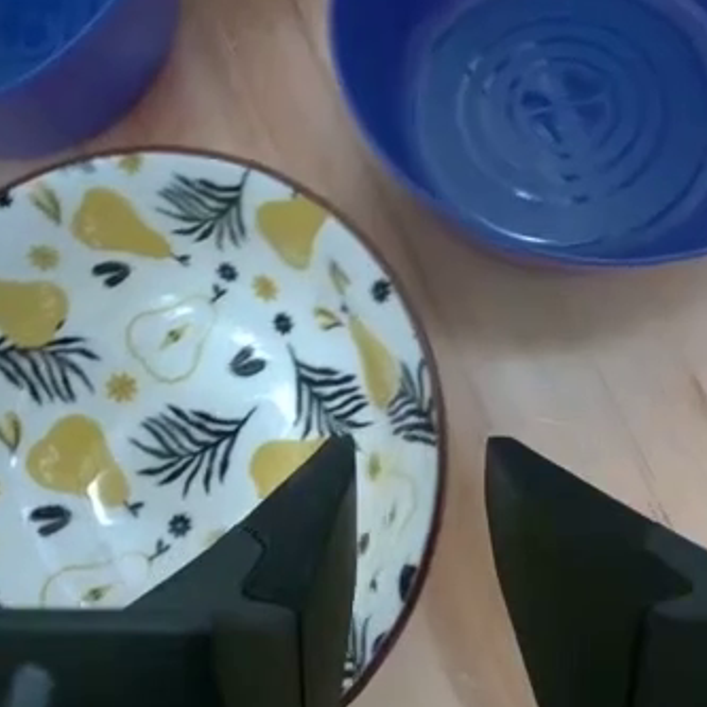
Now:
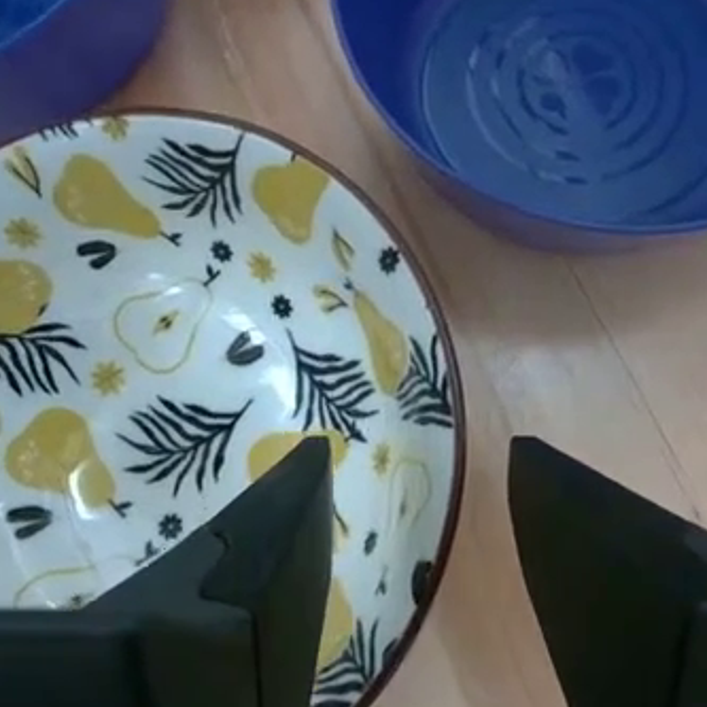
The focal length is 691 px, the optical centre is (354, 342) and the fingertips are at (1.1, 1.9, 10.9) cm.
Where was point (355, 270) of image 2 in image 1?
[350, 297]
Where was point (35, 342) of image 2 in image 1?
[54, 355]
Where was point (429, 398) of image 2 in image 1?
[416, 417]
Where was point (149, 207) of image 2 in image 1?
[160, 232]
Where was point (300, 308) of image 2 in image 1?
[300, 326]
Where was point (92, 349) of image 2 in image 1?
[106, 360]
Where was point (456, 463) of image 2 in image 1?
[439, 476]
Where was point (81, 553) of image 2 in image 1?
[99, 549]
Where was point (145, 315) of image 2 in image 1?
[155, 329]
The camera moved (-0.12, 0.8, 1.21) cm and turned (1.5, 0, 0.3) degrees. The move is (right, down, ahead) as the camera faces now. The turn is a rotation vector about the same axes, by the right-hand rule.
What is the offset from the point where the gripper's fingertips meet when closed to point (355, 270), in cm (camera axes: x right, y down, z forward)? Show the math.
Match in image 1: (350, 297)
Lens distortion: small
Without the rotation = (350, 297) rotated by (-1.5, 0, -0.3) degrees = (350, 315)
Disparity in y = 315 - 270 = 45 px
Pixels from centre = 315 - 342 = -27 px
Depth = (focal length * move down - pixels from centre * move ahead) / disparity = (691 * 0.8 - (-27) * 1.21) / 45 = (552.8 - (-32.67)) / 45 = 585.47 / 45 = 13.0 cm
Right of the camera = (x - centre x) * depth / focal length = (355 - 354) * 13.0 / 691 = 0.0 cm
Down from the camera = (y - centre y) * depth / focal length = (270 - 342) * 13.0 / 691 = -1.4 cm
Offset = (right, down, depth) - fingertips = (0.0, -1.4, 13.0) - (1.1, 1.9, 10.9) = (-1.1, -3.3, 2.1) cm
Would closing now pinch that exact spot? no
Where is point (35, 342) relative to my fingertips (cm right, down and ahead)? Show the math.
Match in image 1: (54, 355)
Lens distortion: small
Without the rotation = (54, 355) rotated by (-1.5, 0, -0.3) degrees = (54, 375)
Disparity in y = 375 - 342 = 33 px
Pixels from centre = 375 - 342 = 33 px
Depth = (focal length * move down - pixels from centre * move ahead) / disparity = (691 * 0.8 - 33 * 1.21) / 33 = (552.8 - 39.93) / 33 = 512.87 / 33 = 15.5 cm
Right of the camera = (x - centre x) * depth / focal length = (35 - 354) * 15.5 / 691 = -7.2 cm
Down from the camera = (y - centre y) * depth / focal length = (342 - 342) * 15.5 / 691 = 0.0 cm
Offset = (right, down, depth) - fingertips = (-7.2, 0.0, 15.5) - (1.1, 1.9, 10.9) = (-8.3, -1.9, 4.6) cm
Would closing now pinch that exact spot? no
